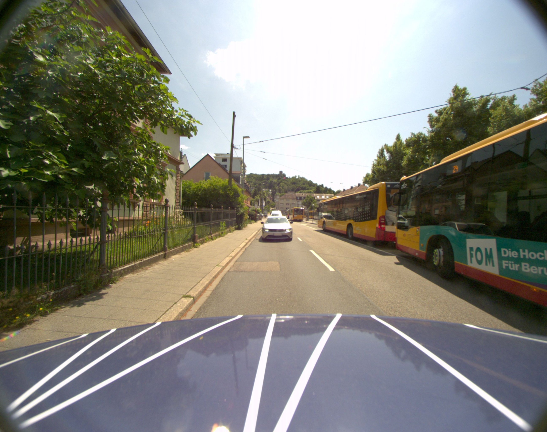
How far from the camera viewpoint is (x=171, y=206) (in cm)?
1315

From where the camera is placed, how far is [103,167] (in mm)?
2951

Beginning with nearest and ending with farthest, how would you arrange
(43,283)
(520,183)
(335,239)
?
(43,283)
(520,183)
(335,239)

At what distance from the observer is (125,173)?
3335 millimetres

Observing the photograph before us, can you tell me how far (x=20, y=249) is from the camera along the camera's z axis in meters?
4.76

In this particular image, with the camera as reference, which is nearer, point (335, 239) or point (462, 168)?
point (462, 168)

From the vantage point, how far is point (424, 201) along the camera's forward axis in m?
5.49

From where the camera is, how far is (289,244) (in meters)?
9.30

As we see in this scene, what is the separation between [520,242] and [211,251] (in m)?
7.84

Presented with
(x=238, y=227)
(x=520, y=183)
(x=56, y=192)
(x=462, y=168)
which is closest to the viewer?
(x=56, y=192)

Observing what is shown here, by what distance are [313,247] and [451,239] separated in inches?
197

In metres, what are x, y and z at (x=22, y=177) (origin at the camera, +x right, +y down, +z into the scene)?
(-3.10, -0.50, 2.36)

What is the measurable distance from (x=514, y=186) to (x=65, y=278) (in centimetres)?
932

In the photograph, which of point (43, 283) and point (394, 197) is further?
point (394, 197)

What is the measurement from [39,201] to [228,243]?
702 centimetres

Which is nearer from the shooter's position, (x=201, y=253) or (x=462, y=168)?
(x=462, y=168)

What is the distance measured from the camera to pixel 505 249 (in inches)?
119

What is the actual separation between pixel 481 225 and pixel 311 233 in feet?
33.6

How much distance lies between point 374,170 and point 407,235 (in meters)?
28.0

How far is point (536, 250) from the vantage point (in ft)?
8.50

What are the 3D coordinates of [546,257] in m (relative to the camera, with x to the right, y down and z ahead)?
(3.50, 0.50, 2.48)

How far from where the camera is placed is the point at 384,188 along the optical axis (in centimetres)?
829

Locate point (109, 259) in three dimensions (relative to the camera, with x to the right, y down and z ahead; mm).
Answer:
(-4202, 1043, 4890)
